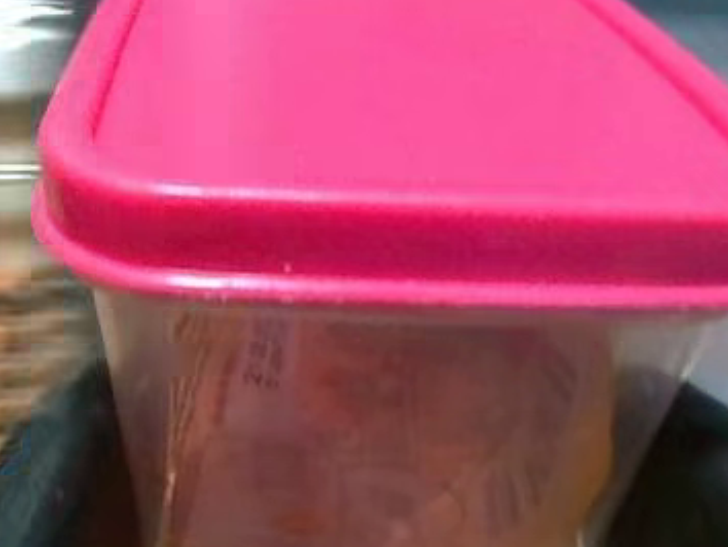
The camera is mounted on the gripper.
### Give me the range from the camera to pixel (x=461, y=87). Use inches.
3.4 in

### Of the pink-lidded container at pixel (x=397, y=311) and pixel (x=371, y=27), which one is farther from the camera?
pixel (x=371, y=27)

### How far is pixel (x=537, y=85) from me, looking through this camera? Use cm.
8.9 cm

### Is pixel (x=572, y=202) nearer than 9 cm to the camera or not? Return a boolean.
true

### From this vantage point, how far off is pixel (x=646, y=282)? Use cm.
6.5 cm

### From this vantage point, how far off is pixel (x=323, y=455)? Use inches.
3.3 in

